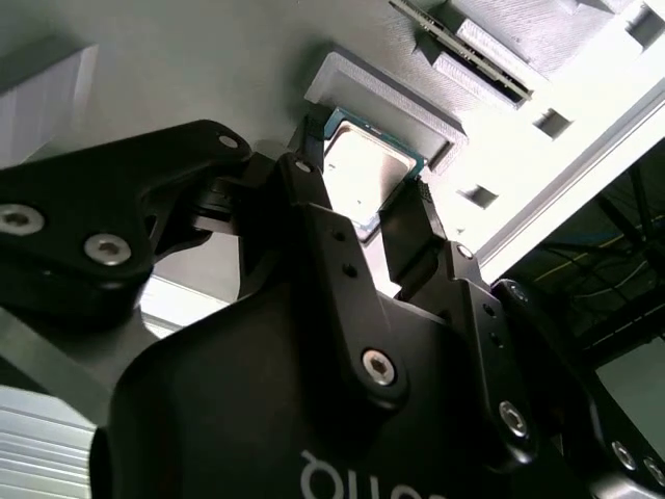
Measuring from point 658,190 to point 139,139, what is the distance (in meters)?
1.417

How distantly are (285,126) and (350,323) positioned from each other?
0.103 m

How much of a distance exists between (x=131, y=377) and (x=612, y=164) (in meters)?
0.193

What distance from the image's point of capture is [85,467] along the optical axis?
372 mm

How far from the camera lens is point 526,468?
7.6 centimetres

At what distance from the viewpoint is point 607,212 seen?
953 mm

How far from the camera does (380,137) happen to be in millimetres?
143

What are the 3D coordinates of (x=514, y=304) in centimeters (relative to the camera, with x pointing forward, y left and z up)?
(12.0, -5.4, -1.6)

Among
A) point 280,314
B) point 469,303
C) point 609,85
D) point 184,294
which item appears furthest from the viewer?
point 184,294

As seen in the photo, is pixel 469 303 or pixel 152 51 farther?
pixel 152 51

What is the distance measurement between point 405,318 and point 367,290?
14 millimetres

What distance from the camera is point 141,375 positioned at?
58mm

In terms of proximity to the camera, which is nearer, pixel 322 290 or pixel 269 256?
pixel 322 290

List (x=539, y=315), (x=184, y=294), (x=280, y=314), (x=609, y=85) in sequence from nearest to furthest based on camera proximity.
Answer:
(x=280, y=314) < (x=539, y=315) < (x=609, y=85) < (x=184, y=294)

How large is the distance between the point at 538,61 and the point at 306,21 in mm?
80

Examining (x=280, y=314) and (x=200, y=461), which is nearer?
(x=200, y=461)

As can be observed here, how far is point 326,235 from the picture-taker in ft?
0.298

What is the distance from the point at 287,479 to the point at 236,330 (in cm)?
2.5

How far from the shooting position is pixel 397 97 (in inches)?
5.45

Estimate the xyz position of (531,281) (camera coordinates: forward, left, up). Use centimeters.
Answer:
(134.8, -66.2, -10.9)

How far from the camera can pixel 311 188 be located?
0.108 meters

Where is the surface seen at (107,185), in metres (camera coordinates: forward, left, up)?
(0.076, 0.042, 0.012)

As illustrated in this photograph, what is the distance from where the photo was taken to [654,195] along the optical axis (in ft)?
3.749
